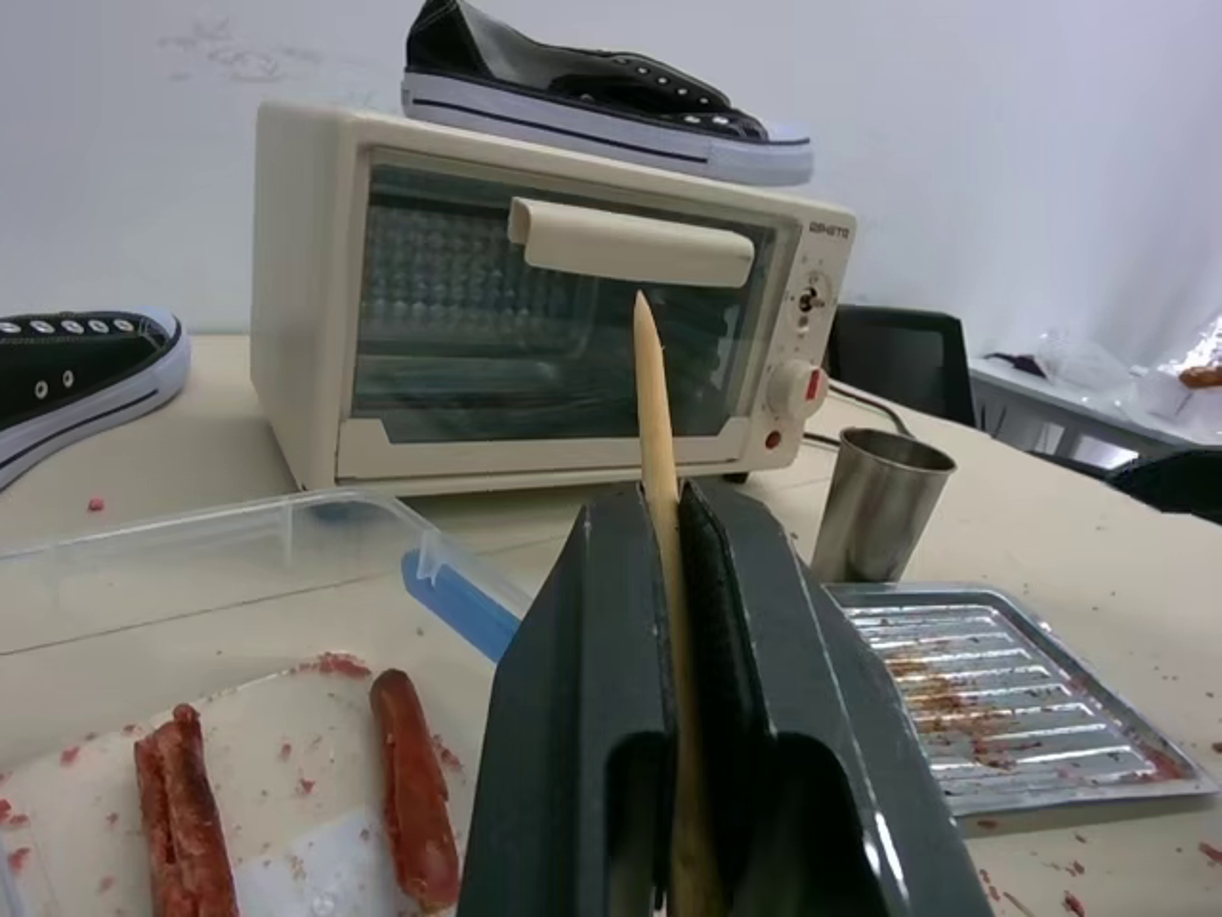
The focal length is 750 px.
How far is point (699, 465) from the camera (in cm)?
47.4
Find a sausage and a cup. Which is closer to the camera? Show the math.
Sausage: at (417, 822), depth ≈ 21.7 cm
Cup: at (888, 478), depth ≈ 38.7 cm
Depths: 21.7 < 38.7
Closer to the camera: sausage
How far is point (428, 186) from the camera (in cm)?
32.1
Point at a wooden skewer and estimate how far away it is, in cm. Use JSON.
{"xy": [694, 864], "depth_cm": 6.5}
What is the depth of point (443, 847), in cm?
21.1
